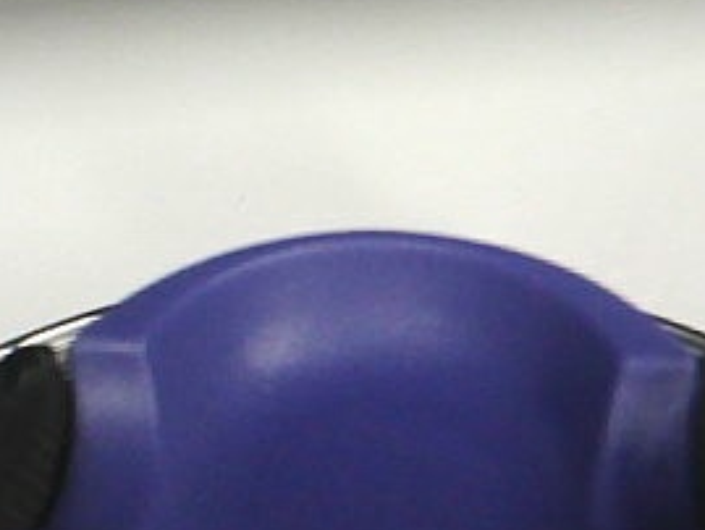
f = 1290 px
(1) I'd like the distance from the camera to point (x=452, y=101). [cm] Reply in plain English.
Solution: Relative to the camera, point (x=452, y=101) sits at a depth of 43.7 cm.
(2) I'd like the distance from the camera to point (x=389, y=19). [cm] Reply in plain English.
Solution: Relative to the camera, point (x=389, y=19) sits at a depth of 41.5 cm.
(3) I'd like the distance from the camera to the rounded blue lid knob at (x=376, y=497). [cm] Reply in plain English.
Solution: Relative to the camera, the rounded blue lid knob at (x=376, y=497) sits at a depth of 11.8 cm.
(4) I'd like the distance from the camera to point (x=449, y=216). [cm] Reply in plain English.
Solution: Relative to the camera, point (x=449, y=216) sits at a depth of 45.7 cm.
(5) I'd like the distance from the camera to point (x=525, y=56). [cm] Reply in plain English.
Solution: Relative to the camera, point (x=525, y=56) sits at a depth of 44.0 cm.
